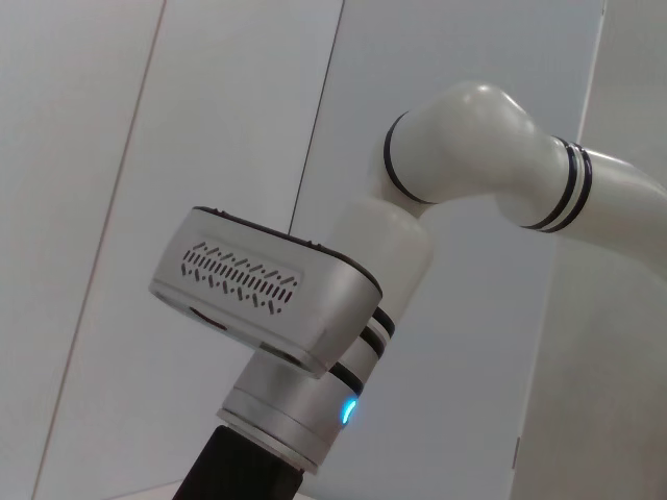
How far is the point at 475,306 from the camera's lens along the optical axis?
0.892m

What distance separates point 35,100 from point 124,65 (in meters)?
0.110

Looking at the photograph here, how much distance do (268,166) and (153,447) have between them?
0.393 metres

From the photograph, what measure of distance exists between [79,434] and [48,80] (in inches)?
13.38

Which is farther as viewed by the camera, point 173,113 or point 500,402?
point 500,402

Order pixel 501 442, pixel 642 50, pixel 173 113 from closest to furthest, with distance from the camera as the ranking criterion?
pixel 173 113, pixel 501 442, pixel 642 50

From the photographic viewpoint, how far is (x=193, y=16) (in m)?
0.681

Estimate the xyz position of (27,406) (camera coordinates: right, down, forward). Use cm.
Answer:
(-26.2, 13.5, 56.3)

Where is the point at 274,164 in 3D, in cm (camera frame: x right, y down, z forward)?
(-7.3, -12.6, 89.8)

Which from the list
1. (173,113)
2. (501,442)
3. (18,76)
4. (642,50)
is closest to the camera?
(18,76)

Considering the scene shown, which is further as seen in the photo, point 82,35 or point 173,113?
point 173,113

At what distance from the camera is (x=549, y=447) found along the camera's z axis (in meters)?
1.608

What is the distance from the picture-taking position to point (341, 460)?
0.898 metres

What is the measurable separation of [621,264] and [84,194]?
1444 mm

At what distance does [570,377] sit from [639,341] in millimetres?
191

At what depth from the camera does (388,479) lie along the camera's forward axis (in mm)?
879

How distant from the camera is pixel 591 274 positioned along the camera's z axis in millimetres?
1650

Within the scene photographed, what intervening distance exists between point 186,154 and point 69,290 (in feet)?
0.675

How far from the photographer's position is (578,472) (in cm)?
159.0

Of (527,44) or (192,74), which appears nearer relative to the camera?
(192,74)

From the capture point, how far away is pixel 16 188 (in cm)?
51.1

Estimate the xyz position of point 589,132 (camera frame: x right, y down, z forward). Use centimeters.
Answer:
(69.8, -32.0, 170.2)

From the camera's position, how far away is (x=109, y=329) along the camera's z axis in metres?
0.641
